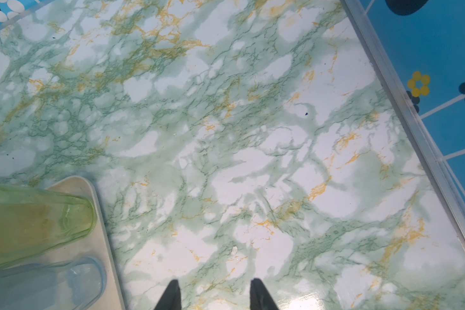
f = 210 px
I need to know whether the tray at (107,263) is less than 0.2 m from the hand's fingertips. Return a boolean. False
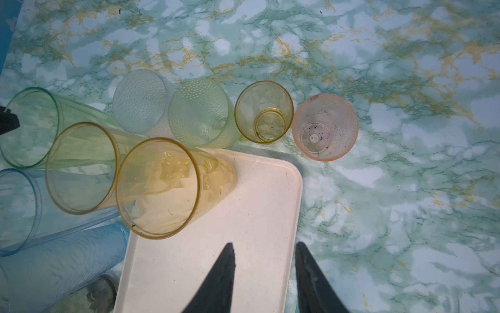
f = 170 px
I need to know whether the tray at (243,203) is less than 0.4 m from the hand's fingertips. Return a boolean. True
